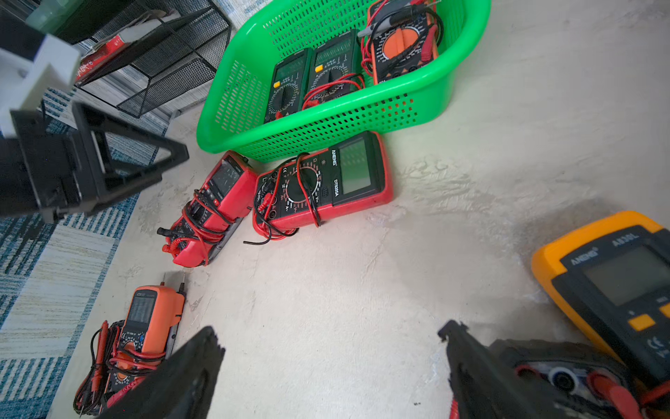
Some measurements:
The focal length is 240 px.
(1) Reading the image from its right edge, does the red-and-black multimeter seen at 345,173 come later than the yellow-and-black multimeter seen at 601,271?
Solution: Yes.
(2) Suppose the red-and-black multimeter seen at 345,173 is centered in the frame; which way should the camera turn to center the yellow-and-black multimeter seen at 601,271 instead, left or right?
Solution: Right.
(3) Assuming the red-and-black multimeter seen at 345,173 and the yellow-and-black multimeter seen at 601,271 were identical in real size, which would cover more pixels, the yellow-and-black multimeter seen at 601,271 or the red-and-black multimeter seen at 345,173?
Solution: The yellow-and-black multimeter.
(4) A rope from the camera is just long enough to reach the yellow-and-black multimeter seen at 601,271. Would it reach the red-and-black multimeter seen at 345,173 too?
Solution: No.
